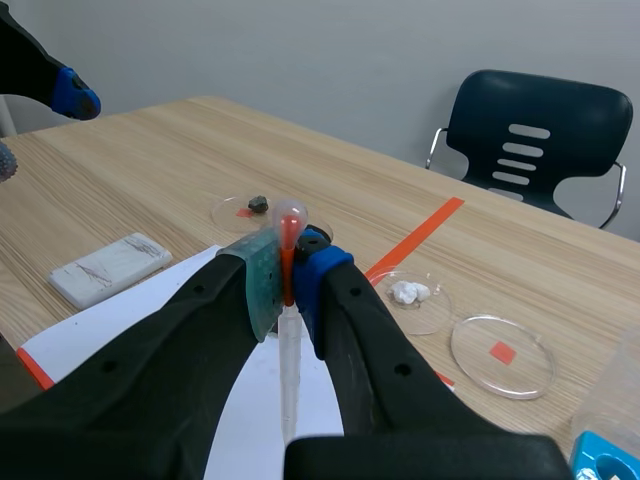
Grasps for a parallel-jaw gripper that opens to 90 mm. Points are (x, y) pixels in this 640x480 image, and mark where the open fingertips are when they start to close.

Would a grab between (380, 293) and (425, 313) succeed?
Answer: No

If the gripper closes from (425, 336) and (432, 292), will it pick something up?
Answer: No

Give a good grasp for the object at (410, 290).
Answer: [[385, 286], [429, 305]]

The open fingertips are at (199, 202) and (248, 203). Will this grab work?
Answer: No

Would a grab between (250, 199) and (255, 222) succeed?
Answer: Yes

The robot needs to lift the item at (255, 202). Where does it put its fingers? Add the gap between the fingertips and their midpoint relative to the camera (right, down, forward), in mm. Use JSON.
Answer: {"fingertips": [[241, 204], [276, 215]], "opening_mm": 53, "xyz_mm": [-89, -36, 517]}

